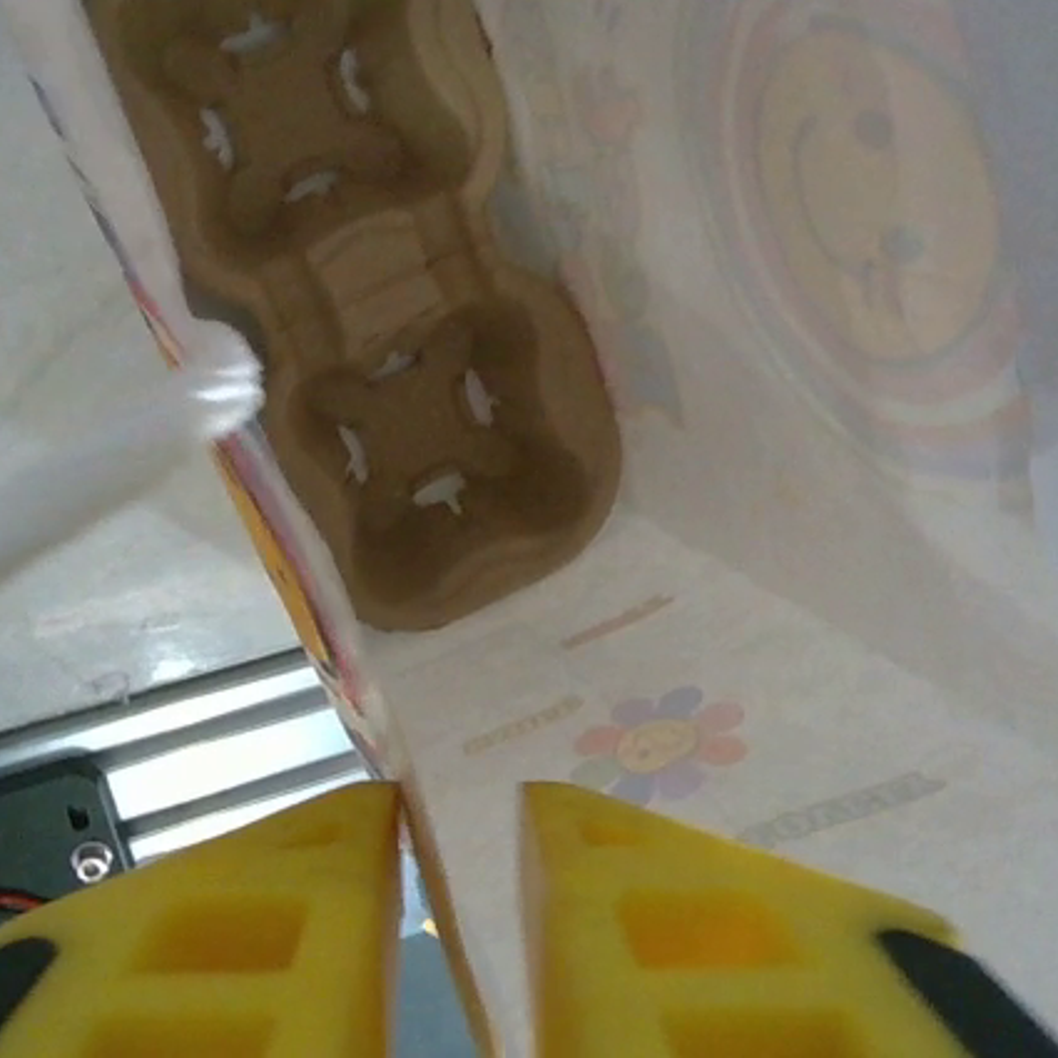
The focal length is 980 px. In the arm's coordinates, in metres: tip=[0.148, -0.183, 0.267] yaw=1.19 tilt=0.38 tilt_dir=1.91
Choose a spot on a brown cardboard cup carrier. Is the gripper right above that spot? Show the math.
Brown cardboard cup carrier: at (354, 262)
Spot straight below the gripper: (238, 419)
Error right in the picture ≈ 0.032 m
Error up in the picture ≈ 0.052 m
Picture right, in the arm's axes = (cos(yaw), sin(yaw)) = (cos(1.19), sin(1.19)) = (0.372, 0.928)
Picture up, in the arm's axes = (-sin(yaw), cos(yaw)) = (-0.928, 0.372)
Move = error right × picture right + error up × picture up = 0.032 × (0.372, 0.928) + 0.052 × (-0.928, 0.372) = (-0.036, 0.049) m
Target = tip + move = (0.148, -0.183) + (-0.036, 0.049) = (0.112, -0.134) m
Distance to move = √((-0.036)² + 0.049²) = 0.061 m
Lined up (within 0.02 m)? 0.061 ≥ 0.02, so no
